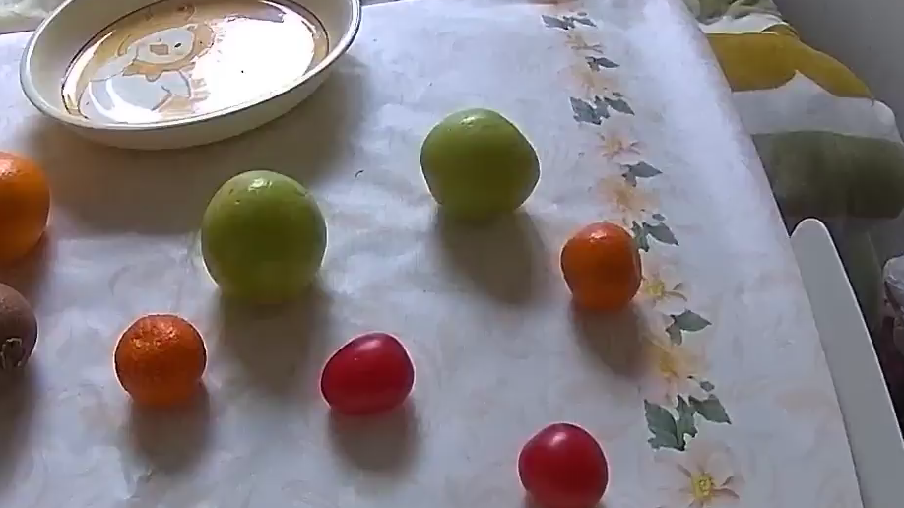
Can the hand, opened 2 cm, get around the red tomato at (564,474)? Write 1 for yes and 0 for no.
0
The red tomato at (564,474) is how far from the camera? Answer in a sentence.
Judging by eye, the red tomato at (564,474) is 24.7 cm from the camera.
Let me know the depth of the cream-and-yellow bowl at (197,46). Answer in a sentence.
Measured from the camera, the cream-and-yellow bowl at (197,46) is 40.1 cm away.
